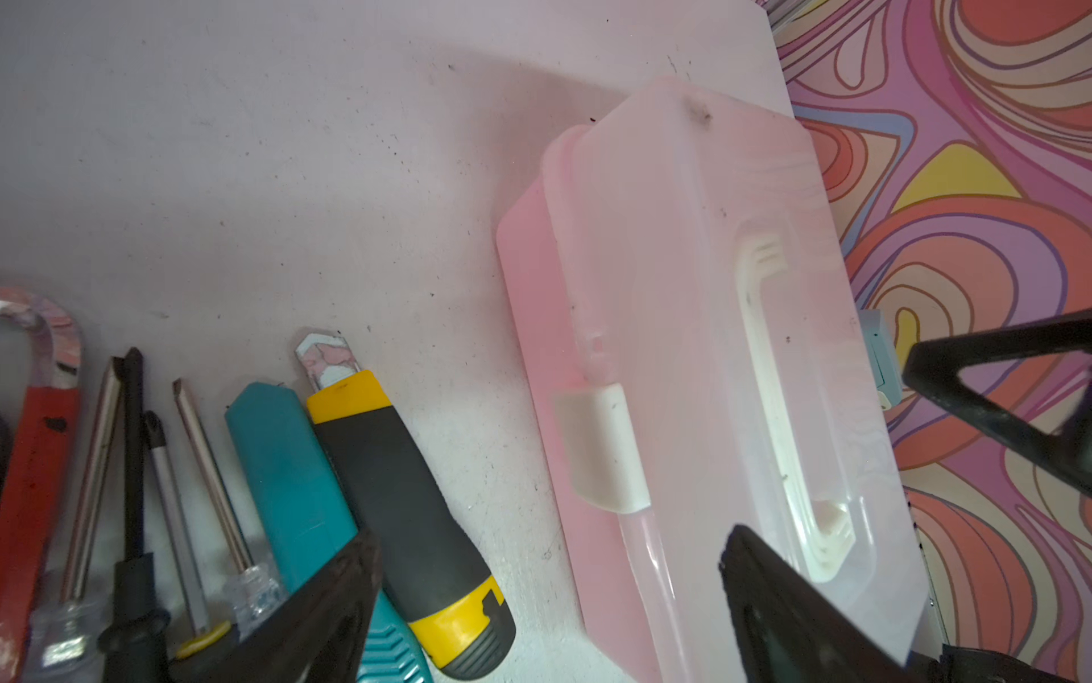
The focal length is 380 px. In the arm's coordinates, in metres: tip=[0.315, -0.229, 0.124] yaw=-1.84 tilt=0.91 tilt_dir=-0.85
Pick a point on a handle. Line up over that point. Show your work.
Handle: at (820, 518)
Going straight down, the gripper lands at: (421, 506)
Error right in the picture ~ 0.122 m
Error up in the picture ~ -0.002 m
Picture right, in the arm's axes = (cos(yaw), sin(yaw)) = (cos(-1.84), sin(-1.84)) = (-0.266, -0.964)
Picture up, in the arm's axes = (-sin(yaw), cos(yaw)) = (0.964, -0.266)
Move = error right * picture right + error up * picture up = 0.122 * (-0.266, -0.964) + (-0.002) * (0.964, -0.266) = (-0.034, -0.117) m
Target = tip + move = (0.315, -0.229) + (-0.034, -0.117) = (0.281, -0.346) m
Distance to move = sqrt((-0.034)**2 + (-0.117)**2) = 0.122 m
Lined up before the move (within 0.02 m)? 0.122 >= 0.02, so no
